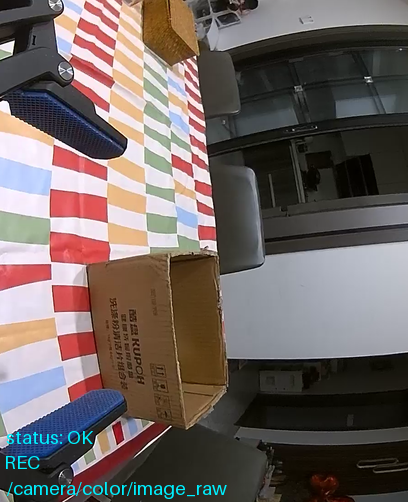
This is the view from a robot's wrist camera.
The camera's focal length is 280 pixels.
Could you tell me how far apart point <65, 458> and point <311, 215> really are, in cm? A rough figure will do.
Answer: About 177 cm
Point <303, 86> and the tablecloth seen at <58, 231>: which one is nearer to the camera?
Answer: The tablecloth seen at <58, 231>
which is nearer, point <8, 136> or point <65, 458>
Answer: Point <65, 458>
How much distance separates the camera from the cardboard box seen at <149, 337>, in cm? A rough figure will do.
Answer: About 33 cm
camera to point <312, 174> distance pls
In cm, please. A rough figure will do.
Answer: About 360 cm
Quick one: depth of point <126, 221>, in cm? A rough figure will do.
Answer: About 50 cm
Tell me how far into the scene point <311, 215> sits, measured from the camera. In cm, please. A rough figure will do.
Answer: About 165 cm
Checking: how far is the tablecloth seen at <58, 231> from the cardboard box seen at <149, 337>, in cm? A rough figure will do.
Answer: About 19 cm
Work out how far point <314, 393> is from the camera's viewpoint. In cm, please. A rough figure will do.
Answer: About 312 cm
